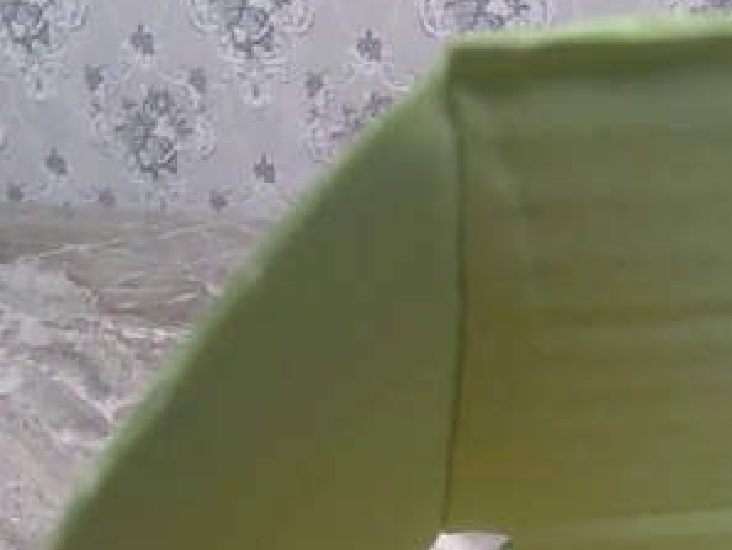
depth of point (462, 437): 6.2 centimeters
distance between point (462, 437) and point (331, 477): 1.0 centimeters
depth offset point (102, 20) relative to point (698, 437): 45.5 centimeters
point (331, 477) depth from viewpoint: 5.6 centimeters
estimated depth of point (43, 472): 30.1 centimeters
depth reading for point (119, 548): 4.9 centimeters
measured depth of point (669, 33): 4.6 centimeters
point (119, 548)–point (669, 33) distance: 3.7 centimeters
